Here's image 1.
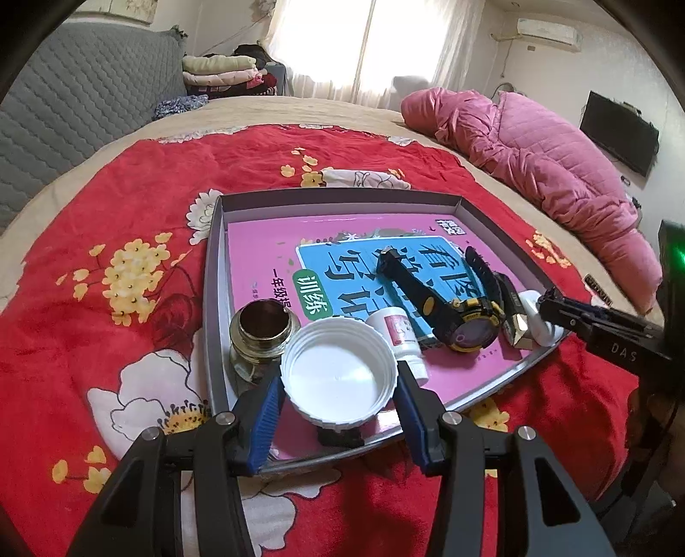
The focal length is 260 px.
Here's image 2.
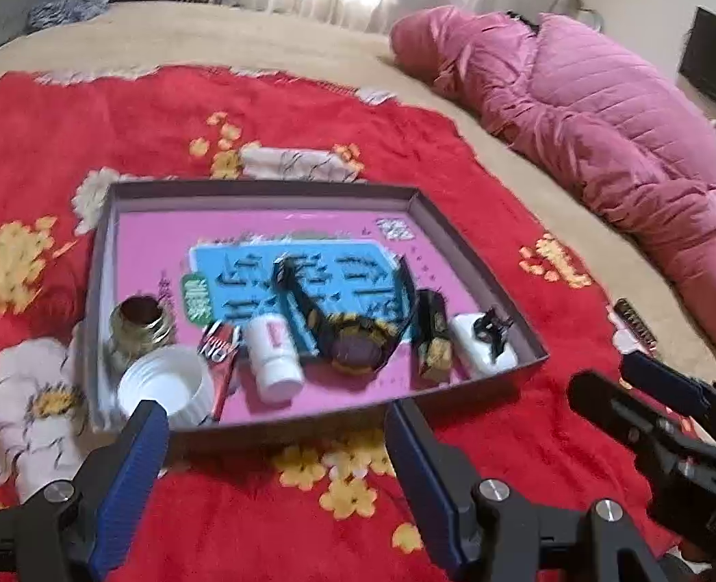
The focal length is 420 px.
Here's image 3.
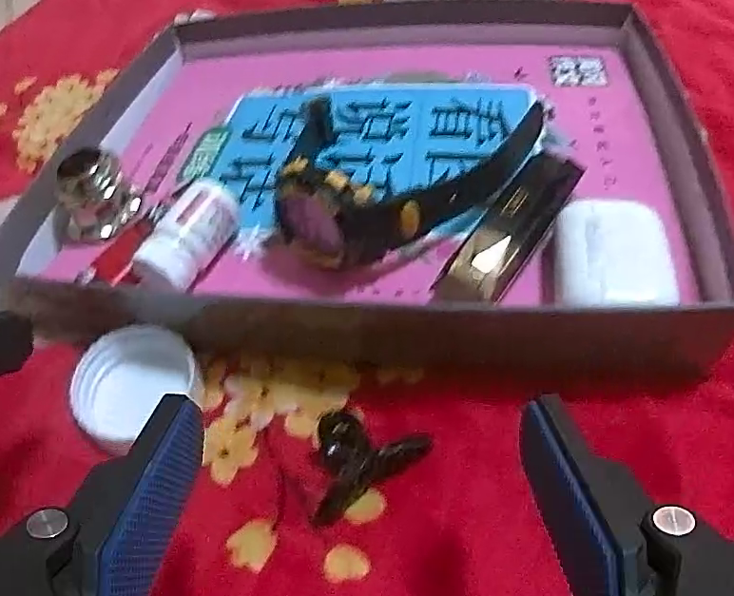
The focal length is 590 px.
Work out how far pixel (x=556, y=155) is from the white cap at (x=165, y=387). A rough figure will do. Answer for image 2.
846 mm
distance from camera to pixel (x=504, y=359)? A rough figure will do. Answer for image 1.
171 mm
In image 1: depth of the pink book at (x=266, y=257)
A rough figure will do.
205 mm
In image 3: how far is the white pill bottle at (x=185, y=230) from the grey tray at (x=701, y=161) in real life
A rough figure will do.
209 mm
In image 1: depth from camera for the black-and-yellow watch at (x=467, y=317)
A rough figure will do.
144 mm
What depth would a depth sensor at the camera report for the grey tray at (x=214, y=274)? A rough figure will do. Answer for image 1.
158 mm
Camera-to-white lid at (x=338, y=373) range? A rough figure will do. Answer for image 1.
111 mm
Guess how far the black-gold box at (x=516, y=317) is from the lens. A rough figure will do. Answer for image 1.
175 mm
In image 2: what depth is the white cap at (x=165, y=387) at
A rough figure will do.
189 mm
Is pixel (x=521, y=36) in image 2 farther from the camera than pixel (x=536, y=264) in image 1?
yep
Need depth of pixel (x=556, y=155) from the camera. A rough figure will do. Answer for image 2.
774 mm
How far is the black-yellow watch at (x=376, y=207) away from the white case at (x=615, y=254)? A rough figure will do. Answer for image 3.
84 mm
